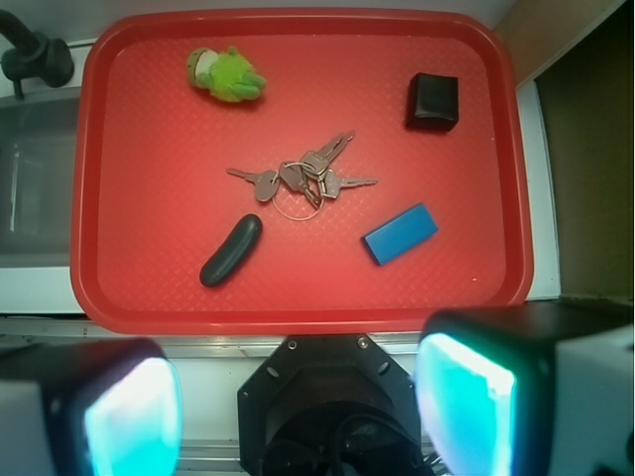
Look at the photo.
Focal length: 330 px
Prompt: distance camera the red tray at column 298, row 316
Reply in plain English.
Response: Seen from the camera, the red tray at column 298, row 316 lies at a depth of 0.284 meters.

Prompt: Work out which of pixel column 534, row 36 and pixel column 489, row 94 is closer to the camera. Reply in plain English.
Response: Pixel column 534, row 36 and pixel column 489, row 94 differ in depth, and the closer of them is pixel column 534, row 36.

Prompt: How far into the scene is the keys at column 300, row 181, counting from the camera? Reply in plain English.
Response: Looking through the camera, the keys at column 300, row 181 is about 0.295 meters away.

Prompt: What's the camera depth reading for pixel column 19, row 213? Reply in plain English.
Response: Pixel column 19, row 213 appears at a camera distance of 0.300 meters.

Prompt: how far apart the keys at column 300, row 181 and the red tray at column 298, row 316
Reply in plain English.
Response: The keys at column 300, row 181 and the red tray at column 298, row 316 are 0.120 meters apart.

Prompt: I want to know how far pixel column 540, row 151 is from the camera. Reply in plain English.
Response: Pixel column 540, row 151 sits 0.319 meters from the camera.

